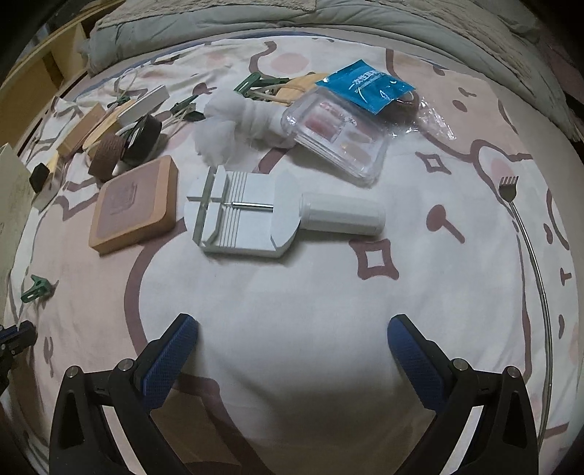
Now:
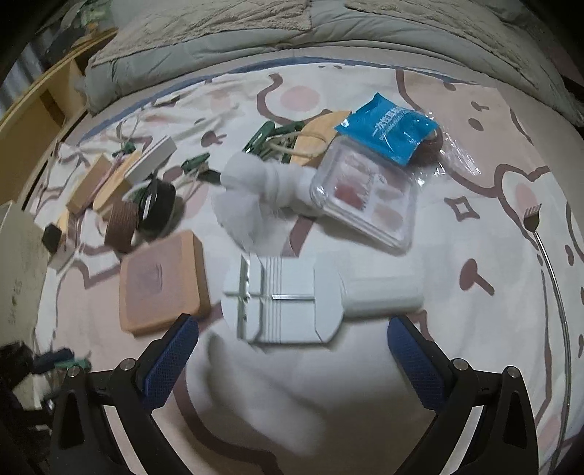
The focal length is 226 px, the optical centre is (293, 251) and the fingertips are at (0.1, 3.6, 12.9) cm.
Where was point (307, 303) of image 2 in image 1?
[266, 211]
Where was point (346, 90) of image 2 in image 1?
[334, 60]
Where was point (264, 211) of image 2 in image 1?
[239, 138]
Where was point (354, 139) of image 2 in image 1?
[332, 91]
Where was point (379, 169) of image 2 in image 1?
[351, 117]
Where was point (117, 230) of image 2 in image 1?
[102, 156]
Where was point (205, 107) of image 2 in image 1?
[201, 66]
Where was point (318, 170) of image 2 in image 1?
[291, 105]
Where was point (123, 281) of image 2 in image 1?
[99, 202]
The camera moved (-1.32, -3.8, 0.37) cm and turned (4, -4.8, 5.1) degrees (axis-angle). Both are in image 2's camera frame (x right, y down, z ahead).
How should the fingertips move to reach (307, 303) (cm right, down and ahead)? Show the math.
Match in image 1: (266, 211)
Lens distortion: small
Without the rotation = (266, 211) rotated by (-4, 4.8, -5.1) degrees = (283, 229)
Shift in y = 229 − 303 = -74 px
Pixels from centre = 229 − 251 = -22 px
Depth = (focal length × move down − pixels from centre × move ahead) ÷ shift = (226 × (-3.8) − (-22) × 0.37) ÷ (-74) = (-858.8 − (-8.14)) ÷ (-74) = -850.66 ÷ (-74) = 11.5 cm
Right of the camera = (x − centre x) × depth ÷ focal length = (307 − 293) × 11.5 ÷ 226 = 0.7 cm
Down from the camera = (y − centre y) × depth ÷ focal length = (303 − 251) × 11.5 ÷ 226 = 2.6 cm
Offset = (right, down, depth) − fingertips = (0.7, 2.6, 11.5) − (0.1, 3.6, 12.9) = (0.6, -1.0, -1.4) cm
Is that point where the fingertips would close? maybe
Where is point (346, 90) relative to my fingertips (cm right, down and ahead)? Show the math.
Match in image 1: (334, 60)
Lens distortion: too large to triangulate
Depth ≈ 20.3 cm
Right of the camera ≈ 5.9 cm
Down from the camera ≈ -18.2 cm
Offset = (right, down, depth) − fingertips = (5.9, -18.2, 20.3) − (0.1, 3.6, 12.9) = (5.8, -21.8, 7.4) cm
Is that point where the fingertips would close? no
